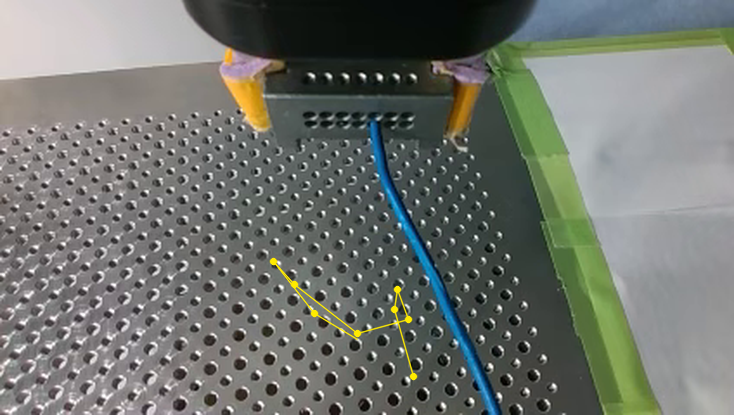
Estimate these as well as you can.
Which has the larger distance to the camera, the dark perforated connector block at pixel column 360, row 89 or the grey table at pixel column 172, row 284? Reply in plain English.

The more distant is the grey table.

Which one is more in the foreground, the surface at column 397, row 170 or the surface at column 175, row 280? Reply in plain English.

The surface at column 175, row 280 is closer.

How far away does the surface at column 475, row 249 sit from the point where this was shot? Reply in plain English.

It's 41.9 centimeters away.

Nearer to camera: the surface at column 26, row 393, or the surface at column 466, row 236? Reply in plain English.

The surface at column 26, row 393, I think.

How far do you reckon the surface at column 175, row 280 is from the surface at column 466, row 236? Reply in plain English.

Best guess: 23.0 centimeters.

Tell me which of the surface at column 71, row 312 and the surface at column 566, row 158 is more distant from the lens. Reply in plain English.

The surface at column 566, row 158 lies farther out.

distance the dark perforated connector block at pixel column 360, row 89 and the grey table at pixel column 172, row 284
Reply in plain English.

That's roughly 32.4 centimeters.

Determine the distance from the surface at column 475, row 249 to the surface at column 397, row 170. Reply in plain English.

Around 9.7 centimeters, point to point.

